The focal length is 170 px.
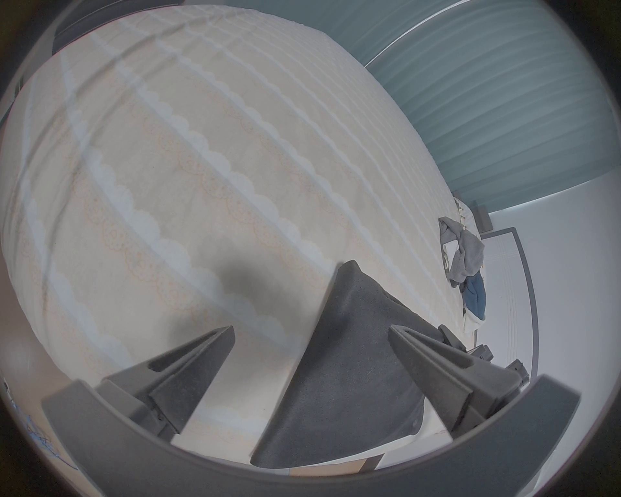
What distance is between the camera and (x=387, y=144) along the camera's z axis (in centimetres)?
35.5

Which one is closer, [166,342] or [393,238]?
[166,342]

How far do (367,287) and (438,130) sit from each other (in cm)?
156.2

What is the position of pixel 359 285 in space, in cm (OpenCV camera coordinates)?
(4.6, 3.4, 15.1)

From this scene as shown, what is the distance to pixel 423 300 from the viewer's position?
288 mm

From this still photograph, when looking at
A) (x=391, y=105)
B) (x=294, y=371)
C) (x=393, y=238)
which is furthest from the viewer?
(x=391, y=105)

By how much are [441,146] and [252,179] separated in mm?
1623

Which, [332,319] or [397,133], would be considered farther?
[397,133]

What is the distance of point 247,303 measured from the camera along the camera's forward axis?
0.375 feet

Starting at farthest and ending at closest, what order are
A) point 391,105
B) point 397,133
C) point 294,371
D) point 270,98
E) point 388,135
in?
point 391,105, point 397,133, point 388,135, point 270,98, point 294,371

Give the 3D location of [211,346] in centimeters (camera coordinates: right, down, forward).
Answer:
(-4.7, 4.7, 6.8)

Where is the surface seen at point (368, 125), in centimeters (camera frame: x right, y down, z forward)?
(13.6, -28.2, 31.9)

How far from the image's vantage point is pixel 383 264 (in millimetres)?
222

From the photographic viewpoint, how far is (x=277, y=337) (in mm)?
121

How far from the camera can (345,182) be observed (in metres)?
0.211

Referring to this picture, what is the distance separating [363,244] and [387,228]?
0.246 feet

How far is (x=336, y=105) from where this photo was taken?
261 mm

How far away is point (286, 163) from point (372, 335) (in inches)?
7.66

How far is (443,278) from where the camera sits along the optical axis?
15.68 inches

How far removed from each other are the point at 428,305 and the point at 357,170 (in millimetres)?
305

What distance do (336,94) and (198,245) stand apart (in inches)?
15.50

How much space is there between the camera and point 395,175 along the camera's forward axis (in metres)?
0.326

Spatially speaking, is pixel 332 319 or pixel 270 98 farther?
pixel 270 98
